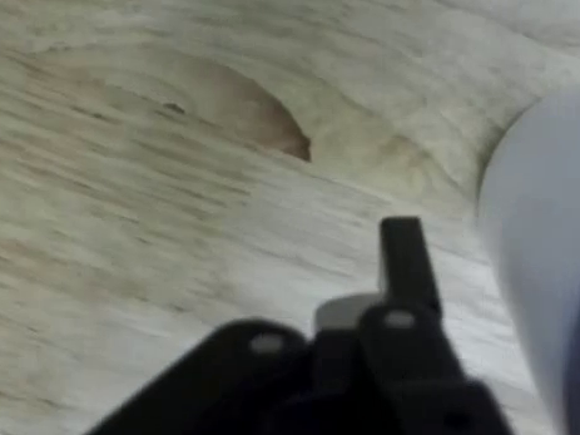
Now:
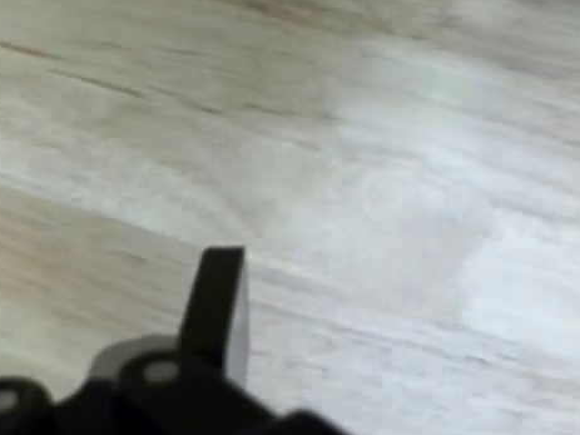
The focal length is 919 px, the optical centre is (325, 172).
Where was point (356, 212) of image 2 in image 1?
out of view
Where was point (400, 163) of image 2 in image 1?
out of view
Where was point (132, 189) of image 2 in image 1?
out of view
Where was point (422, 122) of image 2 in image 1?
hidden
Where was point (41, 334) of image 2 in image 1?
out of view
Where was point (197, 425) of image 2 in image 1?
on the gripper
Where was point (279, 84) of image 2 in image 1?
out of view
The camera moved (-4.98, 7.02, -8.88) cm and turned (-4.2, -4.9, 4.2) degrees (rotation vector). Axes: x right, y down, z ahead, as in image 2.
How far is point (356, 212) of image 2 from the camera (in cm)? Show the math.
In image 1: out of view, so can't triangulate
Estimated depth ≈ 35.8 cm
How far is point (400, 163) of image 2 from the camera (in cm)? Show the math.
In image 1: out of view, so can't triangulate
Estimated depth ≈ 35.2 cm
